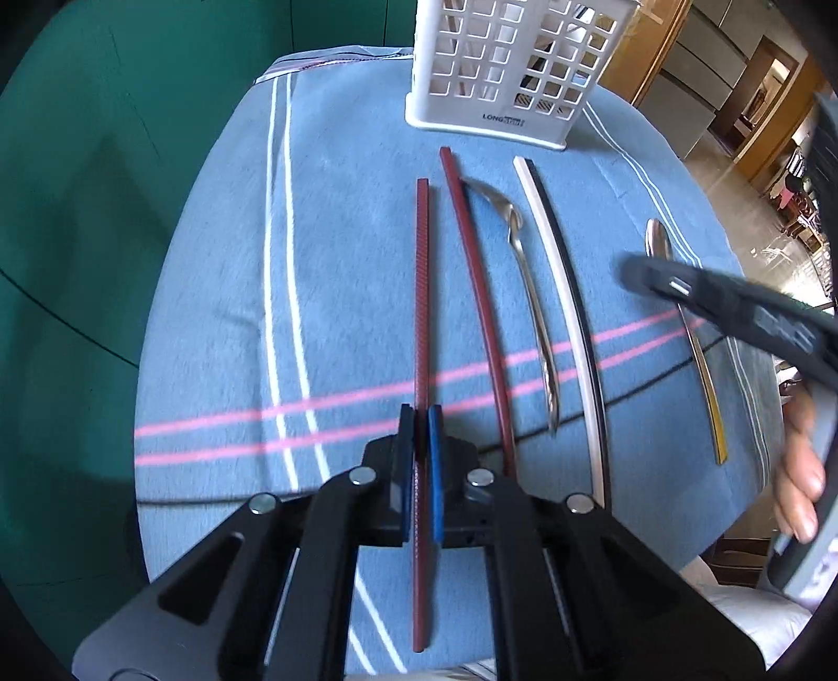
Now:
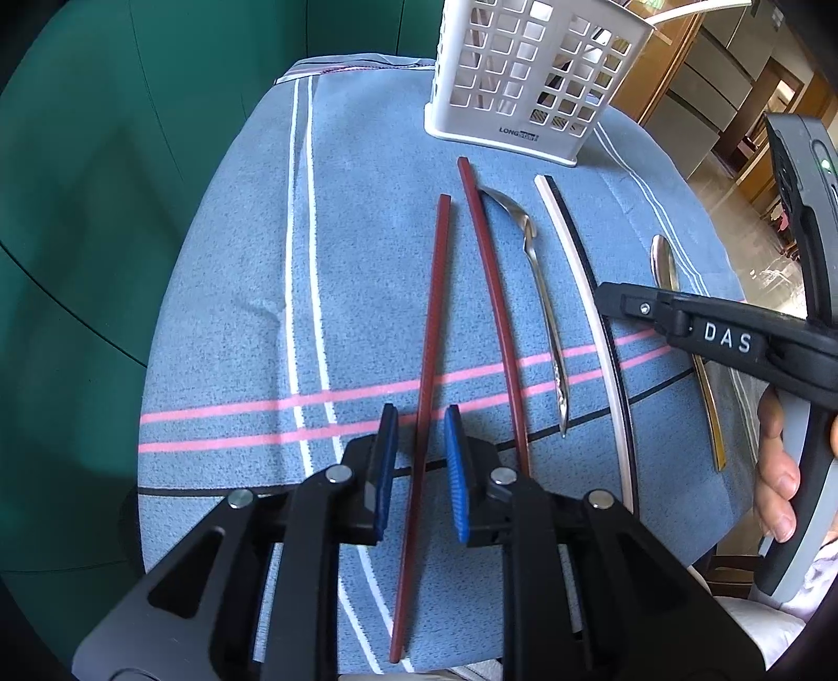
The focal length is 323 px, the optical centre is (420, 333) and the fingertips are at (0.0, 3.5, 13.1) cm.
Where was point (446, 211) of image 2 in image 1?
[429, 204]
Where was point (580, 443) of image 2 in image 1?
[571, 443]
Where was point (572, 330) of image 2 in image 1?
[562, 324]
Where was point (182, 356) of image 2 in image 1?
[169, 369]
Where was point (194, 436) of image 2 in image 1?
[184, 448]
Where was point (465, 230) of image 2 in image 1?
[447, 224]
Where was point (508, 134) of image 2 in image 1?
[492, 121]
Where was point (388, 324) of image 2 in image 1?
[367, 328]
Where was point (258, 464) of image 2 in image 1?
[245, 474]
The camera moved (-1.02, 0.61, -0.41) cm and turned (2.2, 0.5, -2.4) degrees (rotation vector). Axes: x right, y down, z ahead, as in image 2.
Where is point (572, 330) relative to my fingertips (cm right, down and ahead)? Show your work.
Match in image 1: (562, 324)
Lens distortion: too large to triangulate
Depth ≈ 16.4 cm
Right of the camera ≈ 8.4 cm
Down from the camera ≈ -0.2 cm
From the fingertips = (right, down, depth) - fingertips = (8.4, -0.2, 16.4) - (0.0, 3.5, 13.1) = (8.4, -3.7, 3.3) cm
Would closing now pinch that exact spot? no
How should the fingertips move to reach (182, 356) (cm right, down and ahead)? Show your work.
Match in image 1: (169, 369)
Lens distortion: too large to triangulate
Depth ≈ 12.5 cm
Right of the camera ≈ -11.5 cm
Down from the camera ≈ 1.1 cm
From the fingertips = (right, down, depth) - fingertips = (-11.5, 1.1, 12.5) - (0.0, 3.5, 13.1) = (-11.5, -2.4, -0.6) cm
Would closing now pinch that exact spot? no
